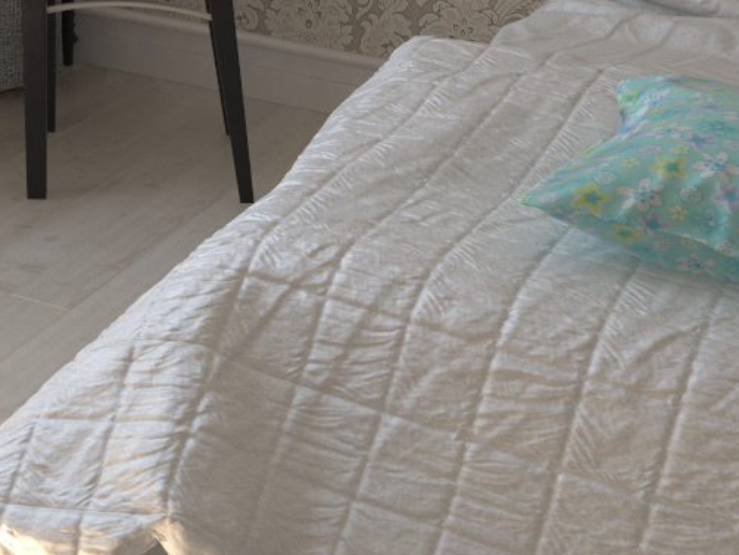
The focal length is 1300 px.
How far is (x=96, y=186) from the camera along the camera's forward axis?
2.56 meters

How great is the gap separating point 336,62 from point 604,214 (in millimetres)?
1914

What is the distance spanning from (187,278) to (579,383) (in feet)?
1.22

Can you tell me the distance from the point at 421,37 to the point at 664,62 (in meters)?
0.44

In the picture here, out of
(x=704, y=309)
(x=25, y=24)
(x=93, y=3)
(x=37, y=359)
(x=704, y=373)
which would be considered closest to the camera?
(x=704, y=373)

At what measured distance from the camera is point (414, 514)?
1134mm

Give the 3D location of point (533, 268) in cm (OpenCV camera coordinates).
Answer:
(15, -1, 120)

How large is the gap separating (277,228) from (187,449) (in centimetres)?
24

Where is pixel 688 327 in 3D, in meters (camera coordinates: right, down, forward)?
(0.28, 0.04, 1.13)

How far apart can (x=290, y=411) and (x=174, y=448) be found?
4.6 inches

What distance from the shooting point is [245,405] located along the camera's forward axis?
115cm

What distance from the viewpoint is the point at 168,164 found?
106 inches

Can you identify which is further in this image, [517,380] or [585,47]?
[585,47]

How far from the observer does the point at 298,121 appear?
9.90ft

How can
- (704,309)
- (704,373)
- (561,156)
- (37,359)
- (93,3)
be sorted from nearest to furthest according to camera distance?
1. (704,373)
2. (704,309)
3. (561,156)
4. (37,359)
5. (93,3)

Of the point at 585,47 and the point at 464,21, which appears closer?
the point at 585,47

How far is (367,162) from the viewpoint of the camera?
1.37 m

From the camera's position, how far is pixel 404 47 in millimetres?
1732

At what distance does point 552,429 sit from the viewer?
3.64 ft

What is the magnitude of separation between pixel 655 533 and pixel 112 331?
0.52 meters

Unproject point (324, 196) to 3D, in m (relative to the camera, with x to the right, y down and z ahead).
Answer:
(-0.05, -0.08, 1.30)

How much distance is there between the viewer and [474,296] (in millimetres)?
1157

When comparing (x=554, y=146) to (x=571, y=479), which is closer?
(x=571, y=479)
